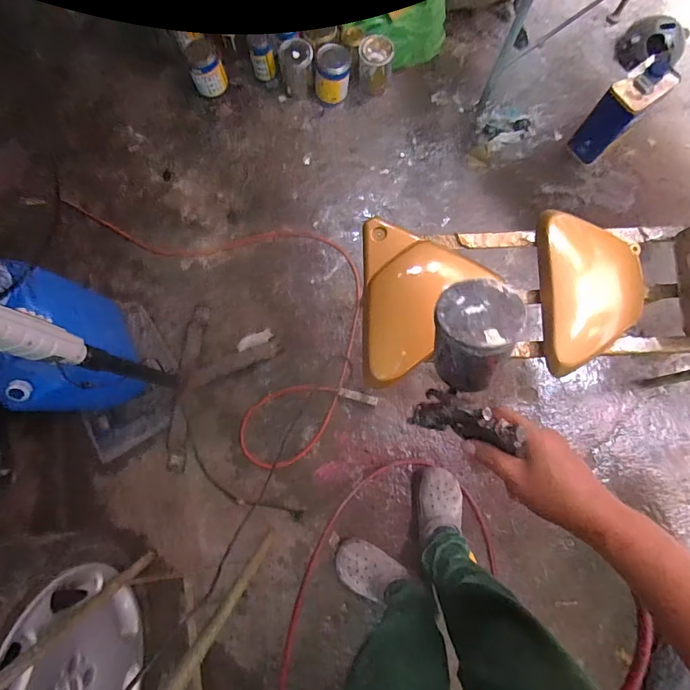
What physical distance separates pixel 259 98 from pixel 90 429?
1.130 m

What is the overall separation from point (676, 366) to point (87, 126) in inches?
75.51

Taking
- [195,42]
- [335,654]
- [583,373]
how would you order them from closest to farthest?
[335,654]
[583,373]
[195,42]

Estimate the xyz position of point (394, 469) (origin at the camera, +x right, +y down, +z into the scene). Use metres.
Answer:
(0.135, 0.340, 1.163)

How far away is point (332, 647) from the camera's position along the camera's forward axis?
1068 millimetres

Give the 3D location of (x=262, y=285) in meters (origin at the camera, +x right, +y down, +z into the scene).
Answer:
(-0.249, -0.181, 1.296)

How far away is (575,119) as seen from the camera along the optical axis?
136.7 centimetres

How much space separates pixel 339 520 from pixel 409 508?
0.617 ft

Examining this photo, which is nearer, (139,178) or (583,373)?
(583,373)

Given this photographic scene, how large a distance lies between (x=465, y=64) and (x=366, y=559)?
1.534m

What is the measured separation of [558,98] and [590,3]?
0.905 ft

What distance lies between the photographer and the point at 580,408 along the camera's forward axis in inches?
46.32

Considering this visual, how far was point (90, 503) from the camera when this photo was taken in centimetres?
113.3

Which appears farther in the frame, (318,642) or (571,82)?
(571,82)

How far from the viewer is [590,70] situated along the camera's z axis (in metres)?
1.372

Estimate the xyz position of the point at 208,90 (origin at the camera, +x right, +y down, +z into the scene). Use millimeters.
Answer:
(-432, -804, 1349)

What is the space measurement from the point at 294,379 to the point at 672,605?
39.92 inches

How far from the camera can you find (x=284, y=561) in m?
1.108

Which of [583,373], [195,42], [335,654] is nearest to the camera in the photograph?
[335,654]

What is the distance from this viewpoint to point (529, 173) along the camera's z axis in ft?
4.448

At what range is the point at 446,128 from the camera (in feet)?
4.393

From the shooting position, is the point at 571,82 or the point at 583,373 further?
the point at 571,82

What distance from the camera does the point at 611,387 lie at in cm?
117.3
